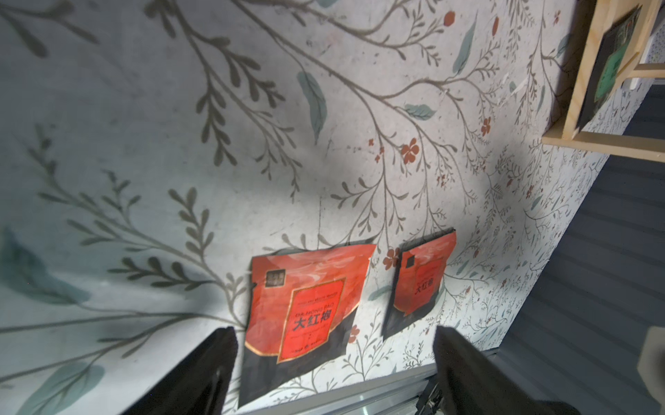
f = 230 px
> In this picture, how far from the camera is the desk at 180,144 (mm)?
78 millimetres
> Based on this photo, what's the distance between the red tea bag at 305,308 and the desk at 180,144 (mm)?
99 millimetres
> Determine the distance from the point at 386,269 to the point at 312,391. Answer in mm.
102 millimetres
